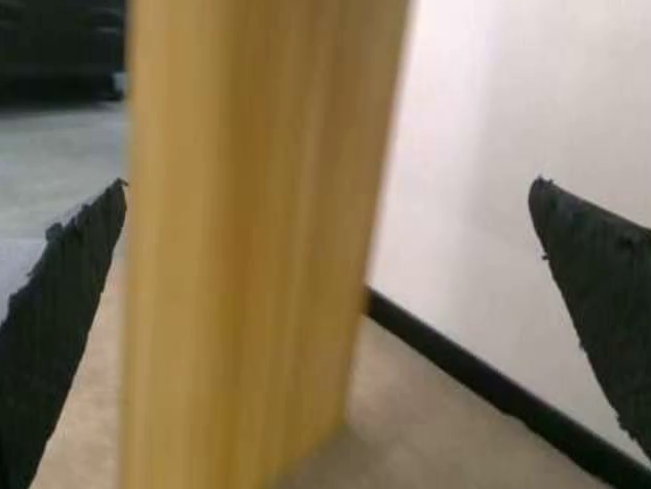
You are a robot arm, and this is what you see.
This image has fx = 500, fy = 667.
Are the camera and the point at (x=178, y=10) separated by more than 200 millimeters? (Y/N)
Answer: Y
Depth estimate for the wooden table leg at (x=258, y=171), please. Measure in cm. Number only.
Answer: 55.5
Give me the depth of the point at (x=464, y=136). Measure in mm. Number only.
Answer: 933
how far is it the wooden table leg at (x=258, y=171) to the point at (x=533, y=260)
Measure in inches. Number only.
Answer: 21.2
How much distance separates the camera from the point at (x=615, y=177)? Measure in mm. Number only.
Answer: 776
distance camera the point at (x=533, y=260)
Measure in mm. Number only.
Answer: 873
